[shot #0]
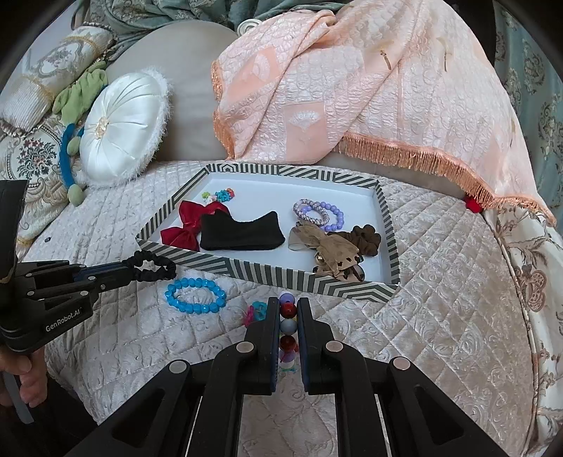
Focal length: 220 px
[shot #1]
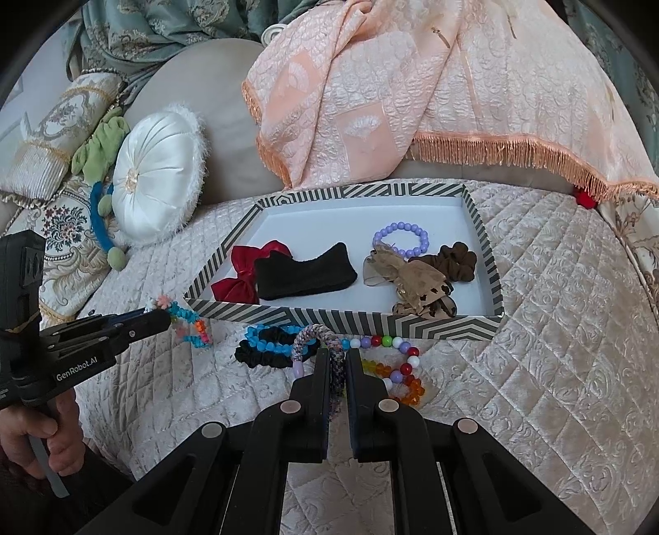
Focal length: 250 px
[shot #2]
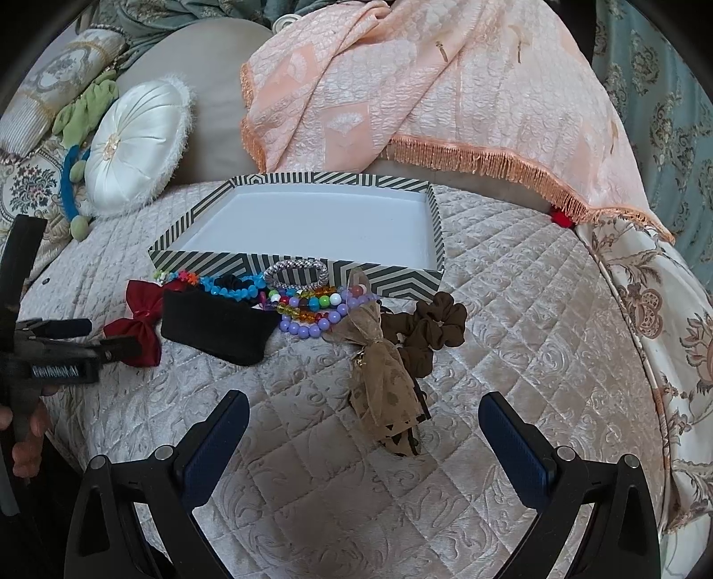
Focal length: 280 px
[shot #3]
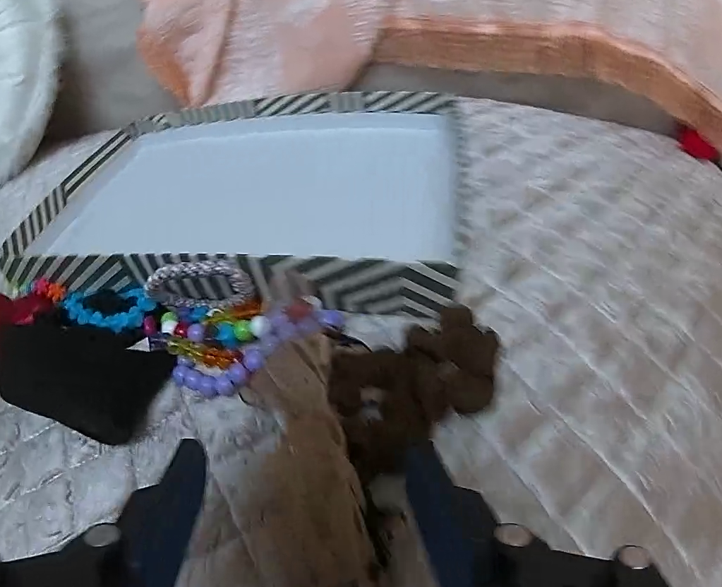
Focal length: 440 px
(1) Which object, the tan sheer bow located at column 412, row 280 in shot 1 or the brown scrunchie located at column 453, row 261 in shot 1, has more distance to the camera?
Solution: the brown scrunchie
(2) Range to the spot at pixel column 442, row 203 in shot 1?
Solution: 32.4 centimetres
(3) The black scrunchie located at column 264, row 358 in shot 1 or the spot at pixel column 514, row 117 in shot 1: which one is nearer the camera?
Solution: the black scrunchie located at column 264, row 358 in shot 1
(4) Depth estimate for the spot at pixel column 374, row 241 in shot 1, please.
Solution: 29.7 centimetres
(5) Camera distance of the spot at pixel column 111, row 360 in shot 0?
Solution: 15.7 centimetres
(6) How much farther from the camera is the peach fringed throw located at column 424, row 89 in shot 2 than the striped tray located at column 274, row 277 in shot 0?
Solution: 11.5 centimetres
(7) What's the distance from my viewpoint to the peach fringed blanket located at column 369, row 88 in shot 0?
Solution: 31.4 centimetres
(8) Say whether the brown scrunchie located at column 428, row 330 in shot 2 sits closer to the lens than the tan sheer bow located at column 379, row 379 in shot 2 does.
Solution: nope
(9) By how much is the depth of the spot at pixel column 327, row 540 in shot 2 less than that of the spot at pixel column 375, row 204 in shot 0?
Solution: 21.9 centimetres
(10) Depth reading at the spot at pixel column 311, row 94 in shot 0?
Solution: 36.8 centimetres
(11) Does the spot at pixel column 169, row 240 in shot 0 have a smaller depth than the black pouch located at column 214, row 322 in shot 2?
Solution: nope
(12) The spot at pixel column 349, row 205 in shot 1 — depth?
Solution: 37.1 centimetres
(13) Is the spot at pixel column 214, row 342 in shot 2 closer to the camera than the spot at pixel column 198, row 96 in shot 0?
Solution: yep
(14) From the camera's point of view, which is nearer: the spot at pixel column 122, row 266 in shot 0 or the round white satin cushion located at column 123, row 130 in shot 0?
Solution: the spot at pixel column 122, row 266 in shot 0
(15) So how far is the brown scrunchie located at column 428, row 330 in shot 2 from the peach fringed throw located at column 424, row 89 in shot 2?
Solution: 42.6 centimetres
